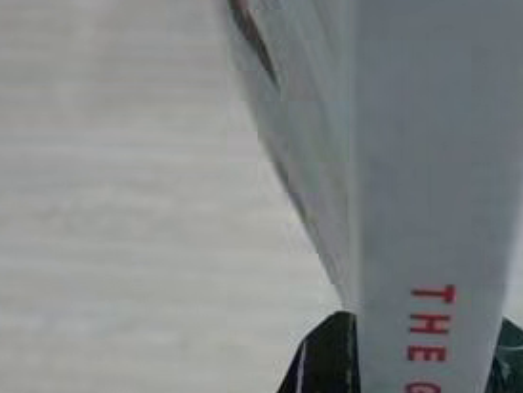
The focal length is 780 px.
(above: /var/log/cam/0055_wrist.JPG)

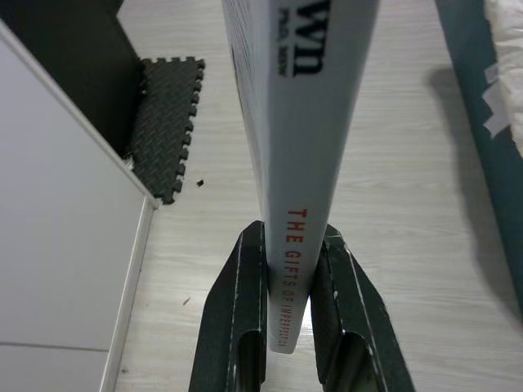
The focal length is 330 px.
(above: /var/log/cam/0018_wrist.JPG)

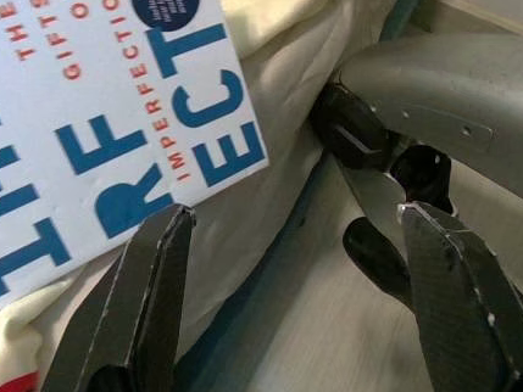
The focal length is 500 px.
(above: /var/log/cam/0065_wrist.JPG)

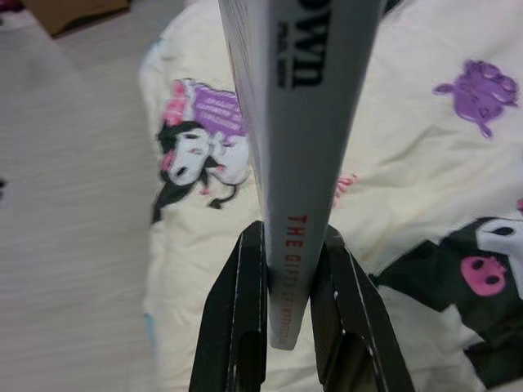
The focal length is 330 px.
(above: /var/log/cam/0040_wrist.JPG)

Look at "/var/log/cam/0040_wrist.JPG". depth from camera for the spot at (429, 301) It's roughly 30.4 centimetres from the lens.
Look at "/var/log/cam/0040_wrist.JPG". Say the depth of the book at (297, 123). The book at (297, 123) sits about 5.2 centimetres away.
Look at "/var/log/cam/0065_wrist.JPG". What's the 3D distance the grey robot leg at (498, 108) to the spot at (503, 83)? Estimated: 1.5 centimetres.
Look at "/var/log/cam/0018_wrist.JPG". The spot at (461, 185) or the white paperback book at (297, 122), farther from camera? That would be the spot at (461, 185).
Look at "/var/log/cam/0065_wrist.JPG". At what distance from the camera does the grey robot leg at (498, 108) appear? The depth is 28.0 centimetres.
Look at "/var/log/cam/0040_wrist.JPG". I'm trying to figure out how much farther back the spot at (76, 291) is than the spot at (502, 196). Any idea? Roughly 52.7 centimetres.
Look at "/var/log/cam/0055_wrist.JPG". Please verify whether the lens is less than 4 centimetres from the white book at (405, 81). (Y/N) N
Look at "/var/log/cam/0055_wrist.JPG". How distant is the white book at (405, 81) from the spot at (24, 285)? They're about 91.0 centimetres apart.
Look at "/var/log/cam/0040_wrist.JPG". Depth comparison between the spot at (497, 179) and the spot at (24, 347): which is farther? Looks like the spot at (24, 347).
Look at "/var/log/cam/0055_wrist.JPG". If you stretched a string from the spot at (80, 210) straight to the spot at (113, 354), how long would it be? About 20.5 centimetres, straight-line.
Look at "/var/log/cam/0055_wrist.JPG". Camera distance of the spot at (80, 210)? About 97.9 centimetres from the camera.
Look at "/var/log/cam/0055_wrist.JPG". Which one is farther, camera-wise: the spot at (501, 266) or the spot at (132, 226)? It's the spot at (132, 226).
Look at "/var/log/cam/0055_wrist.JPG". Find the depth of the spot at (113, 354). Somewhere near 85.1 centimetres.
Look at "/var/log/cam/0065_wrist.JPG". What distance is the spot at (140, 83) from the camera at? Somewhere near 22.9 centimetres.
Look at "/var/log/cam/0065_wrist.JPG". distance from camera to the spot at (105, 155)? Roughly 22.8 centimetres from the viewpoint.
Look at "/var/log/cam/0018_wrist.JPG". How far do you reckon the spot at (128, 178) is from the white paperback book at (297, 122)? Close to 79.2 centimetres.
